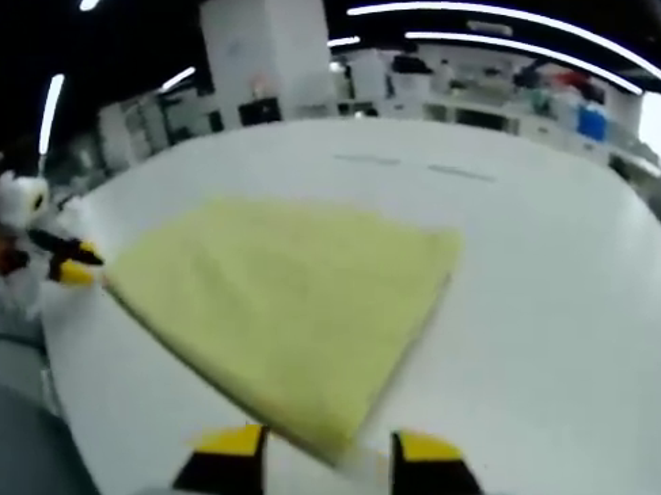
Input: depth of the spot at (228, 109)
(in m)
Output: 2.857m.
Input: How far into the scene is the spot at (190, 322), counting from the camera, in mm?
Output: 203mm.
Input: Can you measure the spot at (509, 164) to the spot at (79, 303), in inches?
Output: 29.7in.
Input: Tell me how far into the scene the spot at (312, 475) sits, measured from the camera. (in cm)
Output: 10.4cm.
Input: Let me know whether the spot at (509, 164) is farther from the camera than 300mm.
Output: Yes.
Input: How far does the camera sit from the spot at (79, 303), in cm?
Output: 26.3cm.
